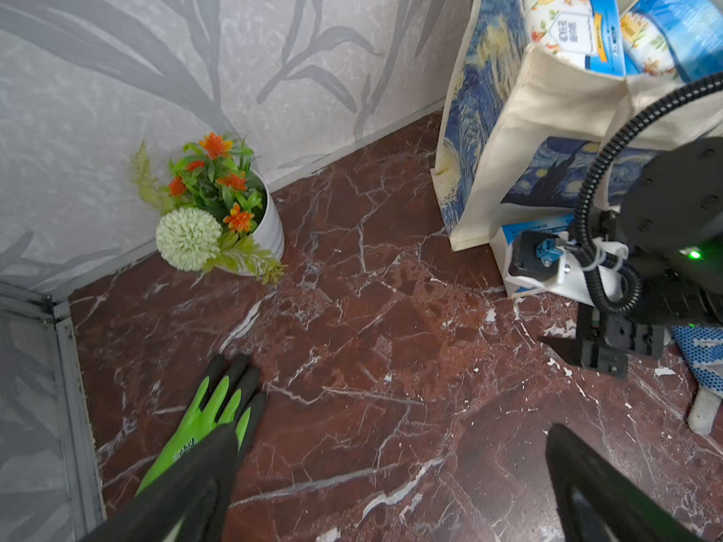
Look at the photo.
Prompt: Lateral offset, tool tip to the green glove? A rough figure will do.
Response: Left: 23 cm

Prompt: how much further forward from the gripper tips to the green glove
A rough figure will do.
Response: 21 cm

